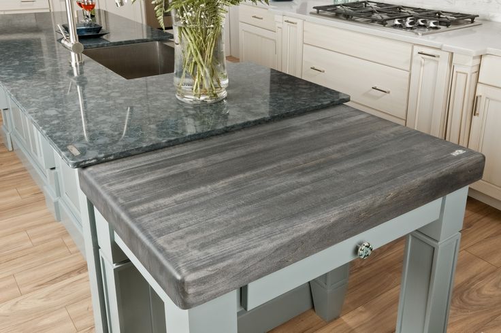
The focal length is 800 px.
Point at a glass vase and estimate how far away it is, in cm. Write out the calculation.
Position in the image: (199, 61)
Edges: (185, 13), (205, 102)
Size in pixels = √((205 − 185)² + (102 − 13)²) = 91 px
Real size ≈ 26.8 cm
Depth = focal length × real size / size in pixels = 800 × 26.8 / 91 = 235.6 cm
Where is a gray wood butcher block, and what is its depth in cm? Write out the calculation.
Position in the image: (270, 195)
Edges: (115, 228), (480, 154)
Size in pixels = √((480 − 115)² + (228 − 154)²) = 372 px
Real size ≈ 93.6 cm
Depth = focal length × real size / size in pixels = 800 × 93.6 / 372 = 201.3 cm
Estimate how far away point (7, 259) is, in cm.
310.8
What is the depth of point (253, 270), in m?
1.834
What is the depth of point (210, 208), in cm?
193.3
